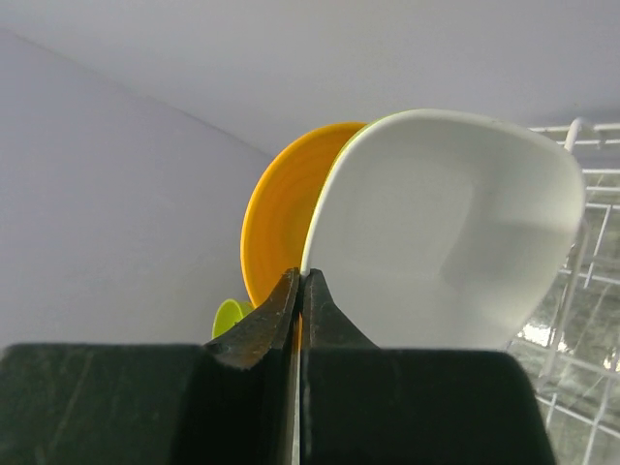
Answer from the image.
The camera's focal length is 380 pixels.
Point <314, 153> is at a depth of 19.2 centimeters.
Ranking point <225, 96> and point <130, 307> by depth, the farther comes out as point <130, 307>.
Point <592, 240> and point <92, 160> differ in depth, and the closer of them is point <592, 240>.
Out of point <528, 246> and point <268, 335>, closest to the camera is point <268, 335>.
A string stretched from point <130, 307> to point <592, 240> would measure 66.3 centimeters.
The segment joining point <528, 246> and point <314, 153> has a length of 10.6 centimeters.
